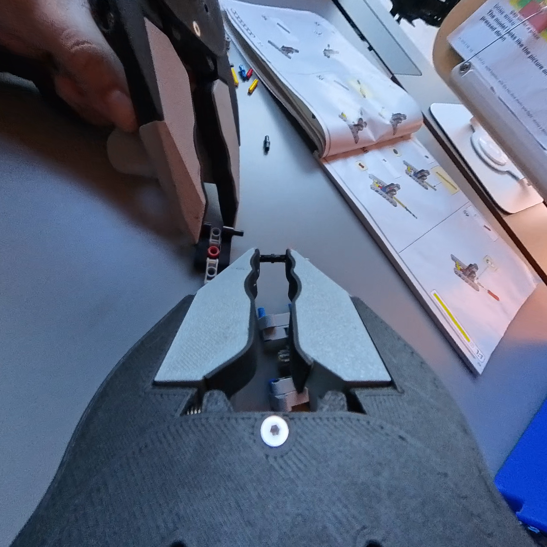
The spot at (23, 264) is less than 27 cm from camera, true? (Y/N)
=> Y
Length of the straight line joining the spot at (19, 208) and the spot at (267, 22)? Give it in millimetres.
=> It comes to 374 mm.
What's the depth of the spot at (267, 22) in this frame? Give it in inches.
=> 12.2 in from the camera.
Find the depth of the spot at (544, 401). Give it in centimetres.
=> Approximately 23.0 cm.
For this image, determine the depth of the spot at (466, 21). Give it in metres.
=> It's about 0.288 m away.
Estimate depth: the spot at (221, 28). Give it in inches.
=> 5.9 in from the camera.
